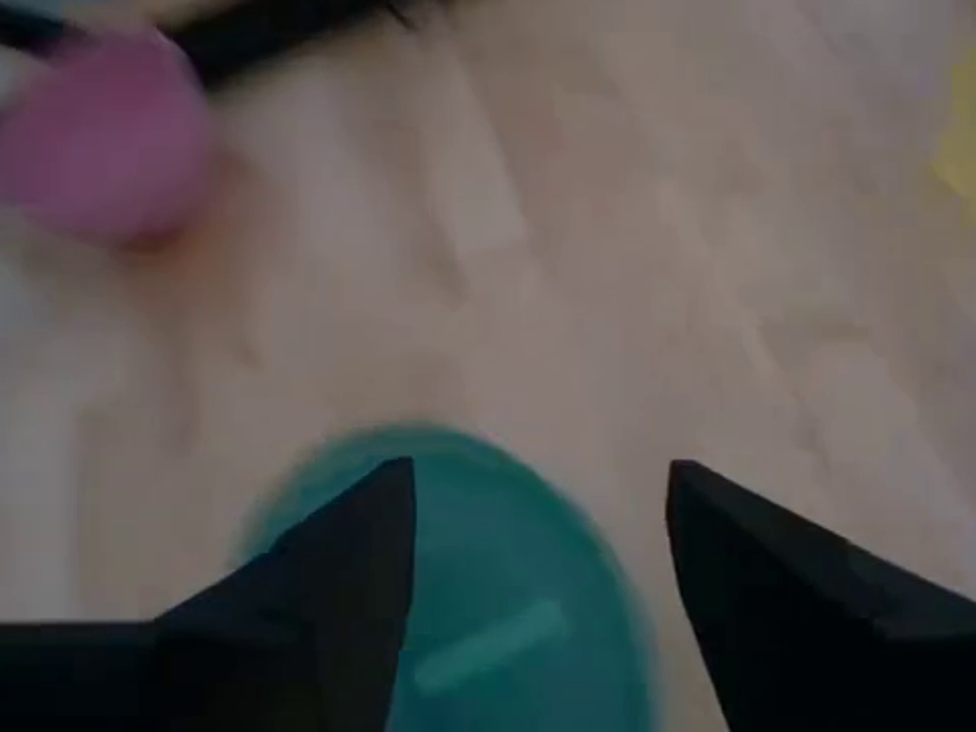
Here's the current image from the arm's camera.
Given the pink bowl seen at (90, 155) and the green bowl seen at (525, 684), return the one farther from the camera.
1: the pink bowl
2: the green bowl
1
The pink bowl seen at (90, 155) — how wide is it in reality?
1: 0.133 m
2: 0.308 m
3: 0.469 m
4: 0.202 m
1
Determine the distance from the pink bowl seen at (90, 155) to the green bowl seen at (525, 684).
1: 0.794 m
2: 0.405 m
2
